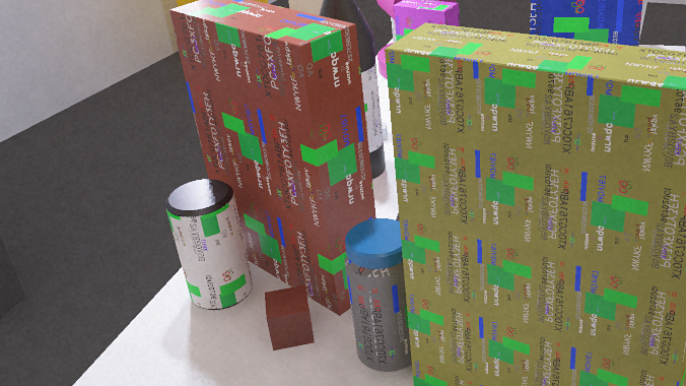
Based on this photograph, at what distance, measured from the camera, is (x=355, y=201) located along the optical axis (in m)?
0.683

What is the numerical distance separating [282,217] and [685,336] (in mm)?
395

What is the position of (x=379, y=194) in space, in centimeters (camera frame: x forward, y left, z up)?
(91.0, -4.6, -0.2)

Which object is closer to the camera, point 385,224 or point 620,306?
point 620,306

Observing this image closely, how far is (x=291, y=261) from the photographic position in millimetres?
745

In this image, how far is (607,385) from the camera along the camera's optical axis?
1.637 ft

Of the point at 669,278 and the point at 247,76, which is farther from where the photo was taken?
the point at 247,76

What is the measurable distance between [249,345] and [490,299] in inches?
10.81

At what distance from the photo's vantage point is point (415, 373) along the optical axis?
615 mm

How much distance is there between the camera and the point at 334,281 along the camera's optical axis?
699mm

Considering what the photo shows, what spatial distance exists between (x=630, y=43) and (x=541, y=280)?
72.4 cm

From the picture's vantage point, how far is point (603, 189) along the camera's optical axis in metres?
0.425

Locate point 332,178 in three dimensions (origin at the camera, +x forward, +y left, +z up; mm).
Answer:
(651, 9, 13)

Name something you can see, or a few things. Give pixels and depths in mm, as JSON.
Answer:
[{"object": "block", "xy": [288, 317], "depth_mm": 674}, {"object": "box", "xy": [282, 132], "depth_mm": 651}, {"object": "jar", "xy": [378, 294], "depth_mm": 597}, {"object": "can", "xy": [210, 243], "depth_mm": 707}]

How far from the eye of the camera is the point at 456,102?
45.6 centimetres

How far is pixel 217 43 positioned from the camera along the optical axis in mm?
666

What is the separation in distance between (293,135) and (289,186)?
0.204 feet
